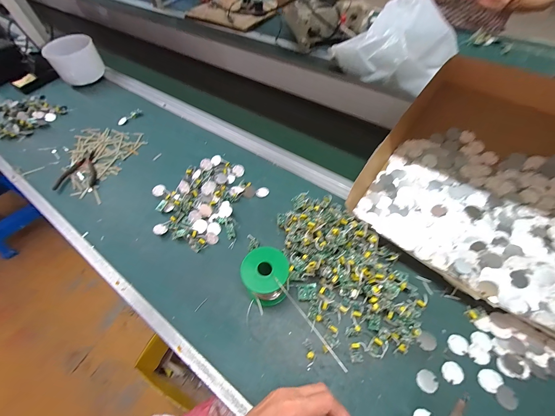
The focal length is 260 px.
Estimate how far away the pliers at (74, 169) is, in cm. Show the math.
Edge pixels: (54, 183), (96, 183)
Real size across the view ≈ 9.6 cm
Size in pixels = 96 - 54 = 42 px
Depth = focal length · real size / size in pixels = 260 · 9.6 / 42 = 59.4 cm
